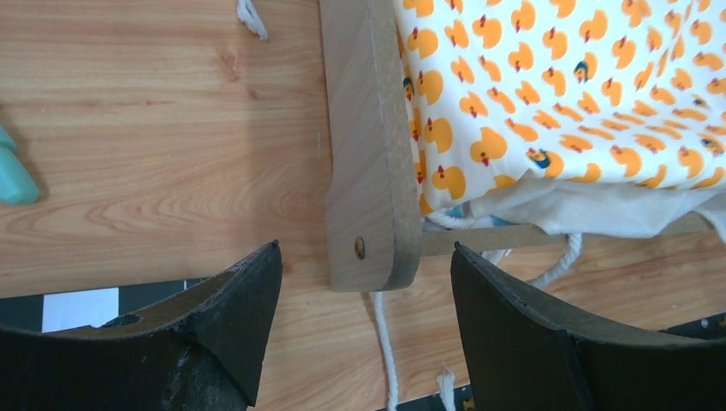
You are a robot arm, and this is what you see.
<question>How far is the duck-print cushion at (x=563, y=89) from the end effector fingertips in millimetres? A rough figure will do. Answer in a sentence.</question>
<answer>The duck-print cushion lies roughly 144 mm from the fingertips.</answer>
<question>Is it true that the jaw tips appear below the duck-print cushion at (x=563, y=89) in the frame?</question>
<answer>Yes.</answer>
